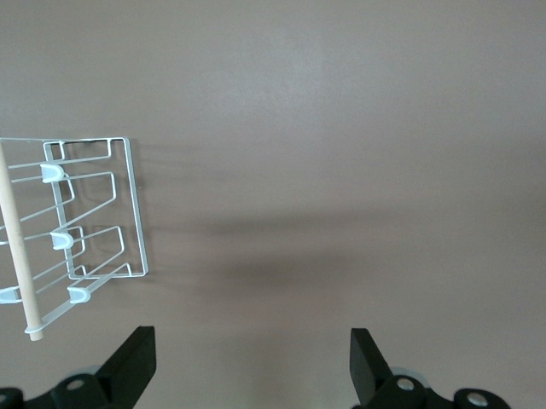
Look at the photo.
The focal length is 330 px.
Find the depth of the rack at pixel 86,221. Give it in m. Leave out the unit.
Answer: 0.547
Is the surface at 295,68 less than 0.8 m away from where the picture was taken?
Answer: Yes
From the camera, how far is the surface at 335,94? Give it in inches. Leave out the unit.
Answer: 19.3
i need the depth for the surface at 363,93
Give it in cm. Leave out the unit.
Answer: 48.8
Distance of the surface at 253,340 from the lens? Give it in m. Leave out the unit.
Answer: 0.579
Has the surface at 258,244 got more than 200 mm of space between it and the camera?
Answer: Yes
